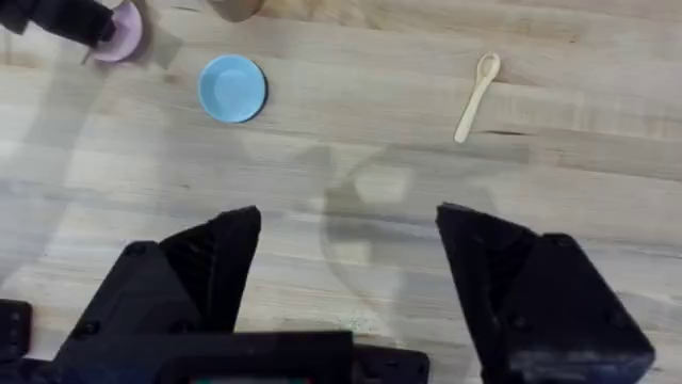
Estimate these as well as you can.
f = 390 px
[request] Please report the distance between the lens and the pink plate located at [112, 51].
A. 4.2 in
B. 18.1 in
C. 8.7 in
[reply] B. 18.1 in
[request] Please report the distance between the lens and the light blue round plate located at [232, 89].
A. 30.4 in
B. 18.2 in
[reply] B. 18.2 in
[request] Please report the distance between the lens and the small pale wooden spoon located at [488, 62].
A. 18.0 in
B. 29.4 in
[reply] A. 18.0 in
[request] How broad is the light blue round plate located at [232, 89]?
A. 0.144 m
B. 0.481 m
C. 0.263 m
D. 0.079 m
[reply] D. 0.079 m
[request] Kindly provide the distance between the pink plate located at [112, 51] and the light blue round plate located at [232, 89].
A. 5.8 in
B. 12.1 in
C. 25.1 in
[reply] A. 5.8 in
